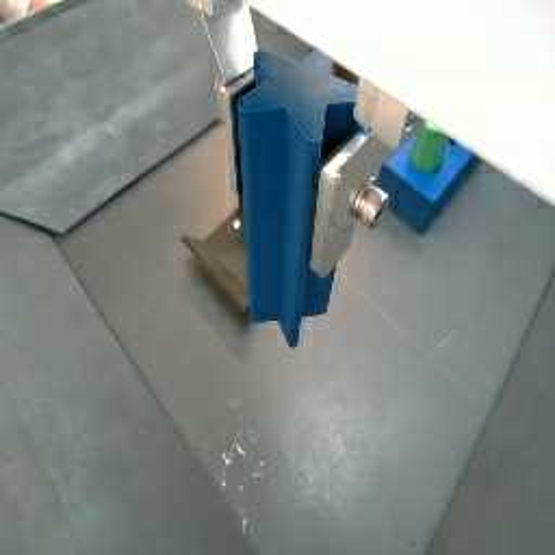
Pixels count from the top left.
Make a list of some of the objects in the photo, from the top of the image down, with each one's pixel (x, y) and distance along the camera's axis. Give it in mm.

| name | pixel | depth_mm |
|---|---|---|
| blue block | [295, 113] | 112 |
| green peg | [428, 148] | 444 |
| blue block | [417, 198] | 456 |

